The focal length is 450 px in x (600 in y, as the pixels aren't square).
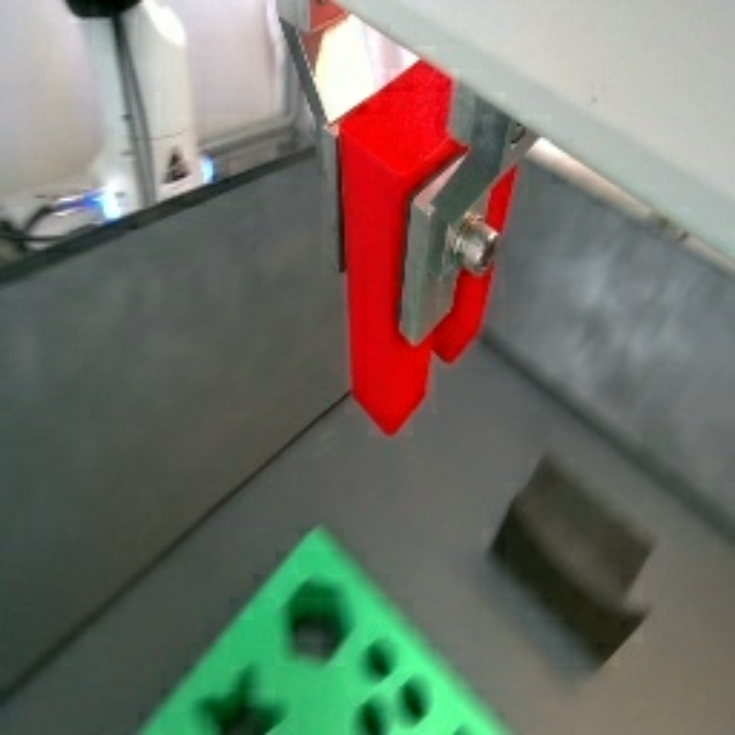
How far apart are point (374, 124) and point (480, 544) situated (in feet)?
1.326

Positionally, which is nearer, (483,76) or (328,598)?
(483,76)

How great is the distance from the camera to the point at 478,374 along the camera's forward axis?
1.981 ft

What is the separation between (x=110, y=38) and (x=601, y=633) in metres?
0.666

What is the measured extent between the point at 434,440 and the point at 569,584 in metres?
0.185

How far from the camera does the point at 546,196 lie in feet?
2.076

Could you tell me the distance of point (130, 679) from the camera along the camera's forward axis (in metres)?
0.348

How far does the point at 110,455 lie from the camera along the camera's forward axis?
14.96 inches

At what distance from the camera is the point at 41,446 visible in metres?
0.348

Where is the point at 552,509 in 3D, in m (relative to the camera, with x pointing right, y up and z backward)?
(0.207, -0.112, -0.478)

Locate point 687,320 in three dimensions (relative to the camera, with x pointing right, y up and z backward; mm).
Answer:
(404, 46, -547)

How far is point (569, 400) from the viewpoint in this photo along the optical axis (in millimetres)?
585

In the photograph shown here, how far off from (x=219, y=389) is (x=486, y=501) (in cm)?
29.5

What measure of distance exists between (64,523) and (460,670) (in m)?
0.340

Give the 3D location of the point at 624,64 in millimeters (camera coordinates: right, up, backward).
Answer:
(37, 32, -62)

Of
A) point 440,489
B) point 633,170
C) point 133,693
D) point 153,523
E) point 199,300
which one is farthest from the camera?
point 440,489

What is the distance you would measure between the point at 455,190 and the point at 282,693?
0.974 feet

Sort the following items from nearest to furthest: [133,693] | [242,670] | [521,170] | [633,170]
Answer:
[633,170]
[242,670]
[133,693]
[521,170]

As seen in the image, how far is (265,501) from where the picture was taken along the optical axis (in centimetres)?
45.4

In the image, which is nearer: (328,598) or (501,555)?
(328,598)

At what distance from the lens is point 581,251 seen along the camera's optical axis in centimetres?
60.5

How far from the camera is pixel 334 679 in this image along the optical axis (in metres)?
0.320

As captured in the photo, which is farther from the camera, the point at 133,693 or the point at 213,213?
the point at 213,213
